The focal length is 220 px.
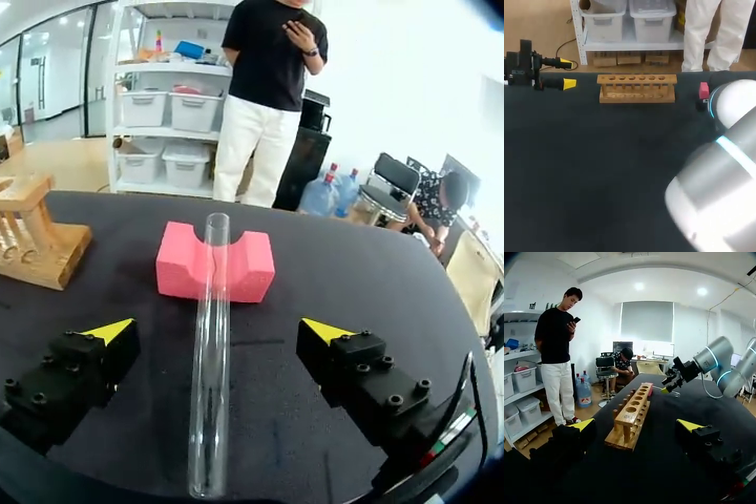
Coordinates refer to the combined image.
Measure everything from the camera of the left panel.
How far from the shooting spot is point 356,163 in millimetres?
1898

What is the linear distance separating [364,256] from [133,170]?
1478 millimetres

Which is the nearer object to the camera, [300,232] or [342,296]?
[342,296]

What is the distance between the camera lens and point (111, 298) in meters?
0.140

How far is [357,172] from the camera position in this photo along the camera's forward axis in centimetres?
177.6

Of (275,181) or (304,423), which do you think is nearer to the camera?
(304,423)

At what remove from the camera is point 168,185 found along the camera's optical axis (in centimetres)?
137.2

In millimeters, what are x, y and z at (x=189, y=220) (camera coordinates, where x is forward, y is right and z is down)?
(231, -67, -33)

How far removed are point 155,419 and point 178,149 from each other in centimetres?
153.3

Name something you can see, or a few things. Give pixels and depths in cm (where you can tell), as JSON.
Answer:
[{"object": "clear test tube", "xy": [210, 369]}, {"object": "pink foam block", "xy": [179, 265], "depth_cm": 13.8}]

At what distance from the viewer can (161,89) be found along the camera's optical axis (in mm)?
1243

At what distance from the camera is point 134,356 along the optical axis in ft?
0.305

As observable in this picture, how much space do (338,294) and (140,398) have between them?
0.188 meters

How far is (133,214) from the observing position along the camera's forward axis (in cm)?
21.6

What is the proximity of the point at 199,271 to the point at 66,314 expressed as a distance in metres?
0.109

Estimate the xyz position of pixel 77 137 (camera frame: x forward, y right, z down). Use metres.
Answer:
(2.244, -2.590, -1.740)

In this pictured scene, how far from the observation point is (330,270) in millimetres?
229

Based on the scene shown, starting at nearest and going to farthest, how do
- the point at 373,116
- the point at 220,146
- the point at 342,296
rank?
the point at 342,296
the point at 220,146
the point at 373,116
